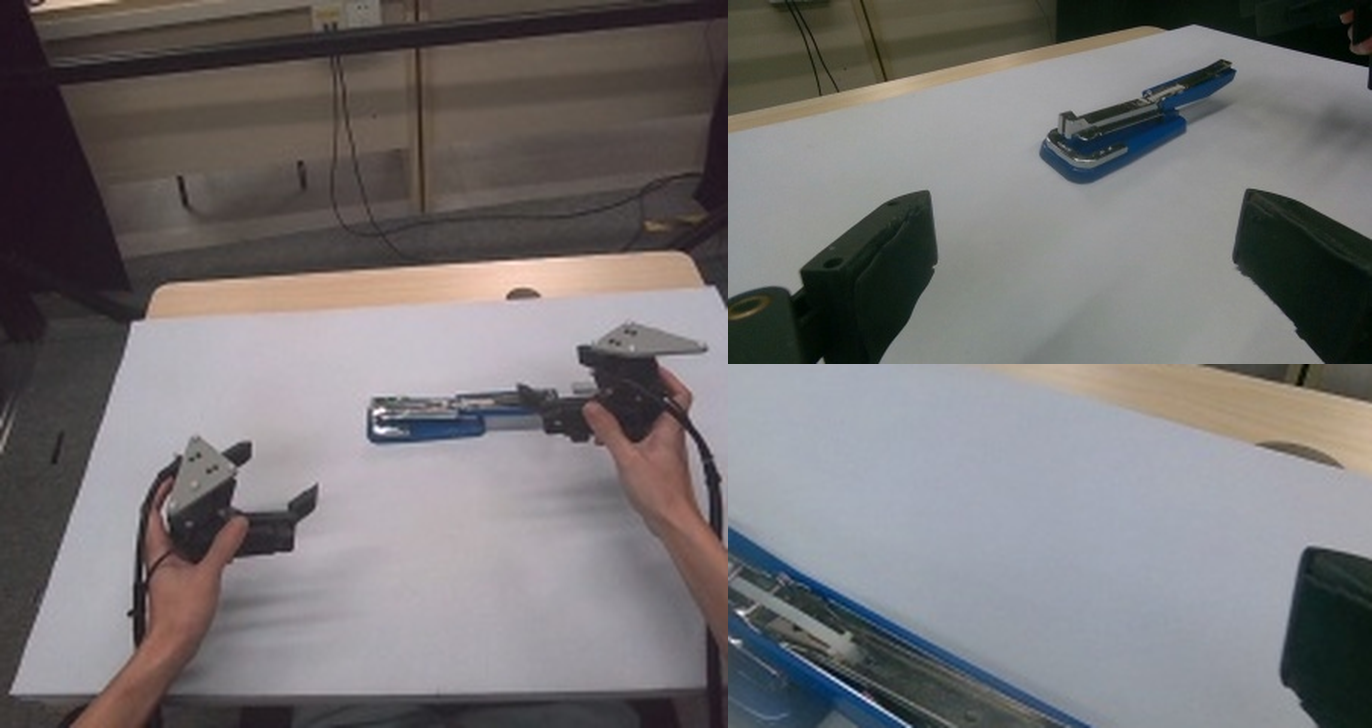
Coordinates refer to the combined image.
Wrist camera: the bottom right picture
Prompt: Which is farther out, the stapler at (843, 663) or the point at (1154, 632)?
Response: The farther one is the point at (1154, 632).

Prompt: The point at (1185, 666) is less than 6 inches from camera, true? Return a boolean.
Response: False

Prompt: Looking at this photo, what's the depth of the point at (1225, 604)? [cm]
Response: Around 21.7 centimeters.

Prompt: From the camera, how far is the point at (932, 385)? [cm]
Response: It's roughly 32.3 centimeters from the lens.

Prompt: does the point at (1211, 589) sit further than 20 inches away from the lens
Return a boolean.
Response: False

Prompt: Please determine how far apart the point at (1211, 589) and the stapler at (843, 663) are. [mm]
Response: I get 127 millimeters.

